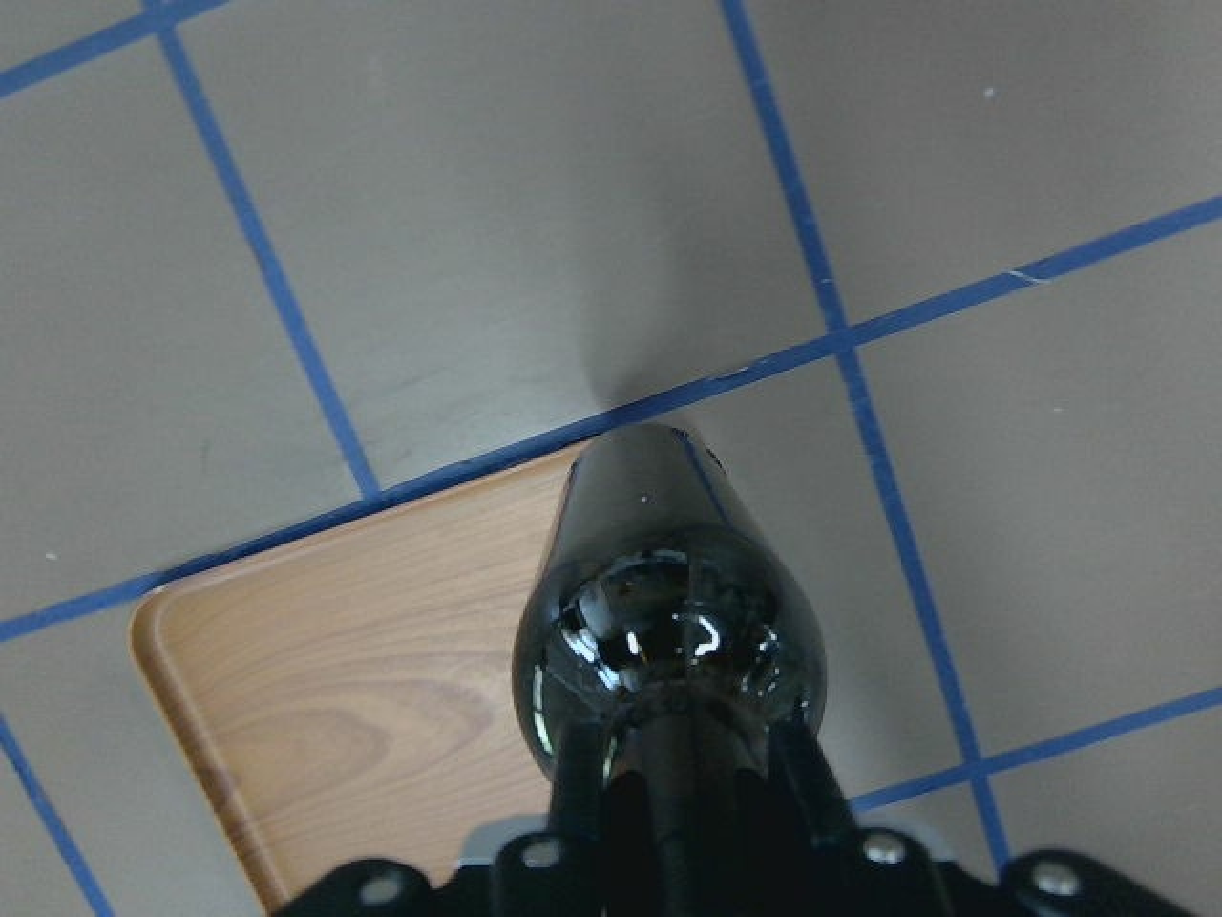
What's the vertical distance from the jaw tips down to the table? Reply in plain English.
The tips are 0.280 metres up.

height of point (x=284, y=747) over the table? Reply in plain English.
It's 0.000 metres up.

